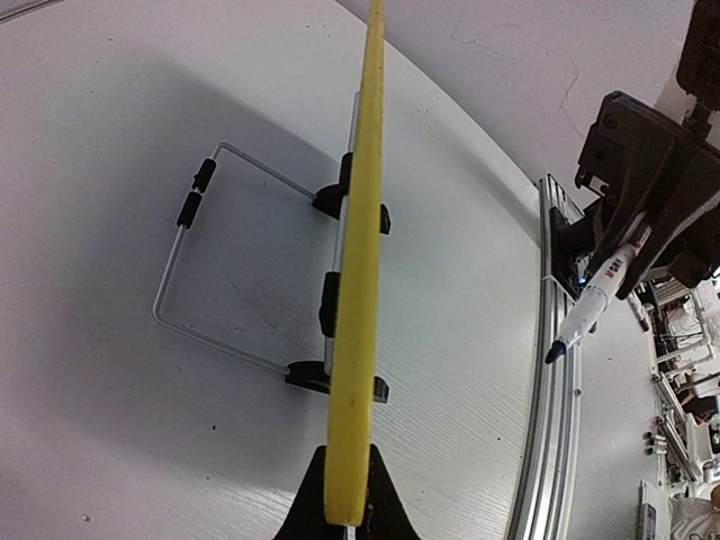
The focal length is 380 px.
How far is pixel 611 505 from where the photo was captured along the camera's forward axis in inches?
15.54

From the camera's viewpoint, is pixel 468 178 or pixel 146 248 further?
pixel 468 178

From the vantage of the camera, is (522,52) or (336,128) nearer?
(336,128)

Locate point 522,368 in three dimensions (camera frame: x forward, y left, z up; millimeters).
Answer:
(410, -203, -124)

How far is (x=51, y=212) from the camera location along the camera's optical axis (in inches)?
7.94

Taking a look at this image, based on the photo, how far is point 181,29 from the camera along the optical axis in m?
0.348

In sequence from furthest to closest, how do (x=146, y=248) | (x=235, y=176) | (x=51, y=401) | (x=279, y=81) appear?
(x=279, y=81), (x=235, y=176), (x=146, y=248), (x=51, y=401)

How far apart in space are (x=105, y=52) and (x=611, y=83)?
2.574 ft

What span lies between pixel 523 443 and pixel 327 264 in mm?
287

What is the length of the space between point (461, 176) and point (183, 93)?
1.259ft

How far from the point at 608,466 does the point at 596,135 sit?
51.8 centimetres

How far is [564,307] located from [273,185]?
45.9 cm

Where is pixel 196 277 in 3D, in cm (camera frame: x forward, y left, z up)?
(24.7, 10.5, -1.0)

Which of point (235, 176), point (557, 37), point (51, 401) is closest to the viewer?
point (51, 401)

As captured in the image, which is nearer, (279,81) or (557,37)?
(279,81)

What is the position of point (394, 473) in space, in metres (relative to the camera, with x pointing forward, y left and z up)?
(0.261, -0.033, -0.160)

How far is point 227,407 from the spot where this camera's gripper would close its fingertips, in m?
0.153

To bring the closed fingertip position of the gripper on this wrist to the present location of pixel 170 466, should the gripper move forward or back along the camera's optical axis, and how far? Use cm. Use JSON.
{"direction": "forward", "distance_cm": 9.0}

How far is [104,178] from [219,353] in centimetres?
15.3

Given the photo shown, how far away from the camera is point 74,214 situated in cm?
21.2

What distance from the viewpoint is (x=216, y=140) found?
0.309 metres

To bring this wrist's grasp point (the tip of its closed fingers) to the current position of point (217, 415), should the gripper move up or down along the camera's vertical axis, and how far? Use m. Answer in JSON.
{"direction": "down", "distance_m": 0.042}

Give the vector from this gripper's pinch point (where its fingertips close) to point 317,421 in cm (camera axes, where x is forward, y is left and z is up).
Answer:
(15.5, 2.3, -5.7)

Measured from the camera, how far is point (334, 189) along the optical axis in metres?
0.328

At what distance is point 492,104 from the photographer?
67.2cm

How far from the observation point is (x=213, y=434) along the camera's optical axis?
0.207 metres

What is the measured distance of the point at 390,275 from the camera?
35.2cm
